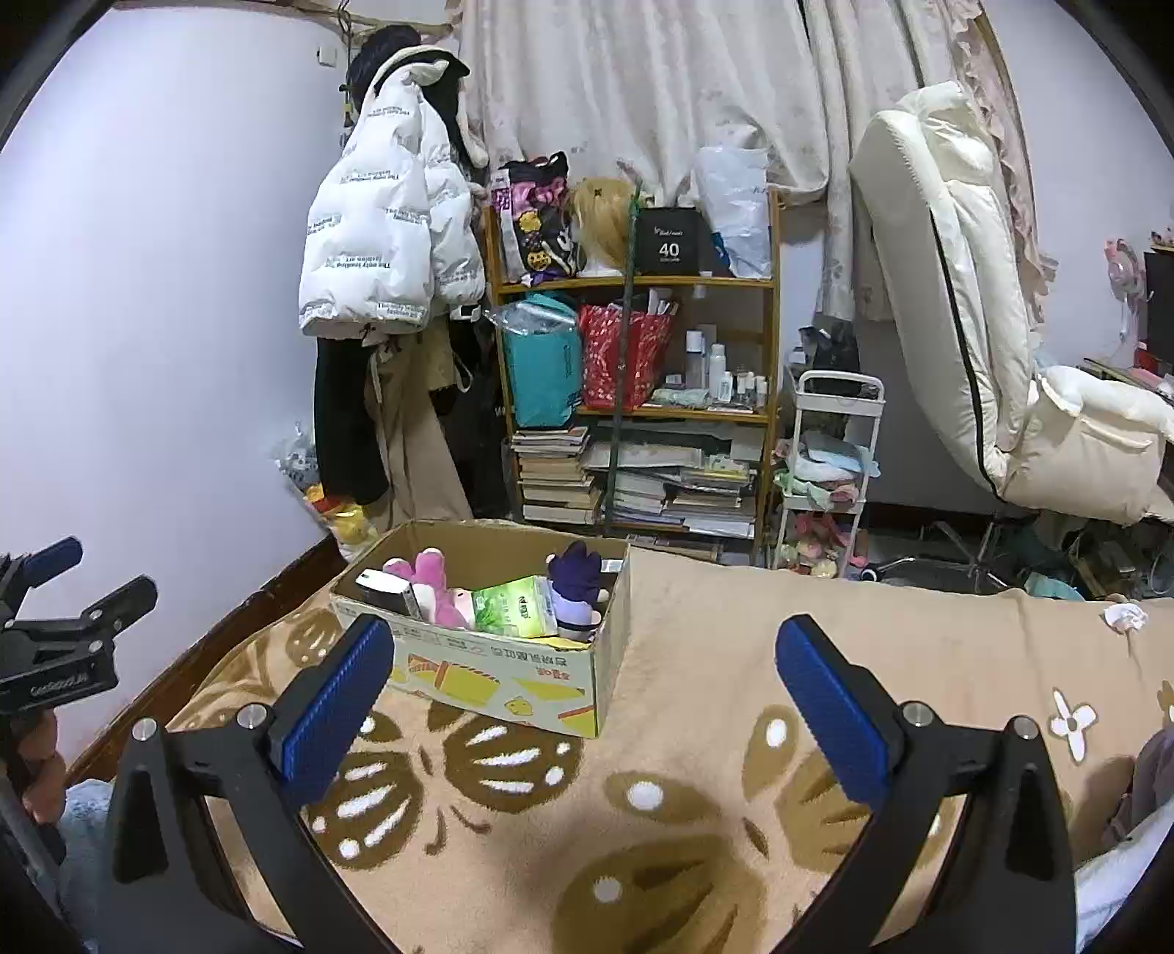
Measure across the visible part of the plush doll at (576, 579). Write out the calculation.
Actual span ≈ 8.1 cm
Endpoints: (570, 545), (587, 631)
Apparent span = sqrt((587 - 570)^2 + (631 - 545)^2) = 88 px
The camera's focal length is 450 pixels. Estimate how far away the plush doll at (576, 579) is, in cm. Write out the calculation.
Depth = focal length * actual span / apparent span = 450 * 8.1 / 88 = 41.4 cm
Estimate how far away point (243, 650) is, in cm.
42.5
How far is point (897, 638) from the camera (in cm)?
38.8
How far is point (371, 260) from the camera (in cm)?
73.1
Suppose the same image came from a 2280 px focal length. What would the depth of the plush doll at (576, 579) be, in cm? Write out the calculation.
Depth = focal length * actual span / apparent span = 2280 * 8.1 / 88 = 209.9 cm
